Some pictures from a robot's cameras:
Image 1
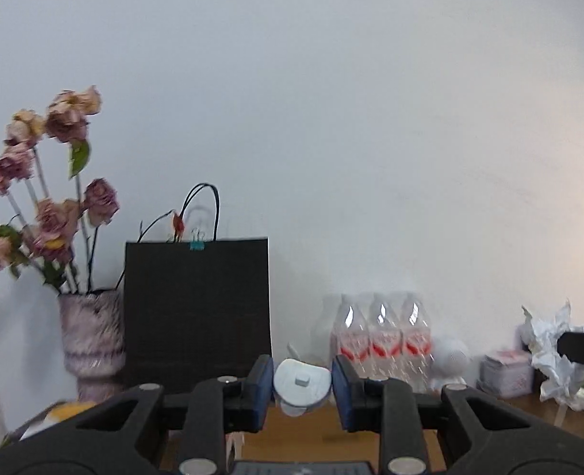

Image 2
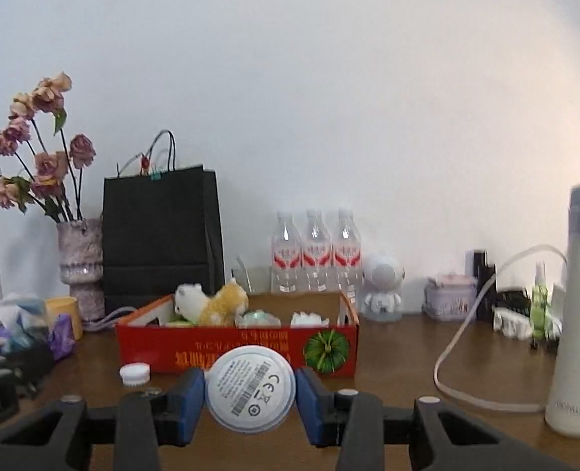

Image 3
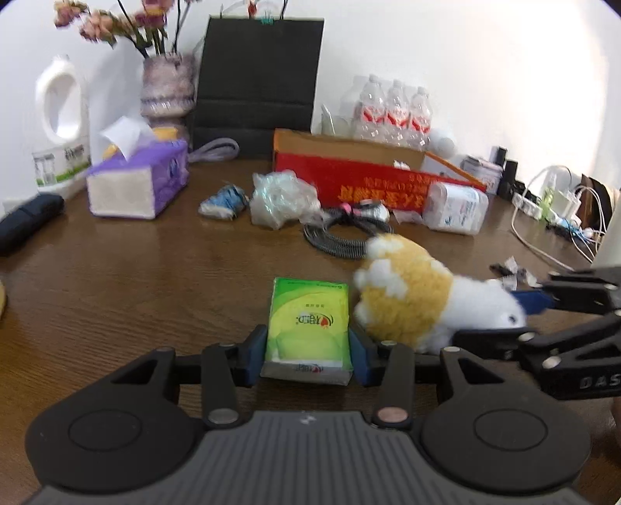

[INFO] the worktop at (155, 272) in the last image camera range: 9.1 in.
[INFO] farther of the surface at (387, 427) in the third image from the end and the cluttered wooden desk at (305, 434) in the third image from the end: The cluttered wooden desk at (305, 434) in the third image from the end.
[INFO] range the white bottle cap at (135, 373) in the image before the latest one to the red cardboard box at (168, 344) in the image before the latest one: 2.4 in.
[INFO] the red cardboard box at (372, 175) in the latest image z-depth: 14.4 in.
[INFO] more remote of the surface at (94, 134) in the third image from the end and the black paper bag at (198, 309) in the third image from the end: The surface at (94, 134) in the third image from the end.
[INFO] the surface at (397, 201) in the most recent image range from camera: 15.4 in.
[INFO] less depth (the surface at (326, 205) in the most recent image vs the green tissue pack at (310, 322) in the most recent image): The green tissue pack at (310, 322) in the most recent image.
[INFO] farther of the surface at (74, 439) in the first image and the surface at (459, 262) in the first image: The surface at (459, 262) in the first image.
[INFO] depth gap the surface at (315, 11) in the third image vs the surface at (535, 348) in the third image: 15.8 in.
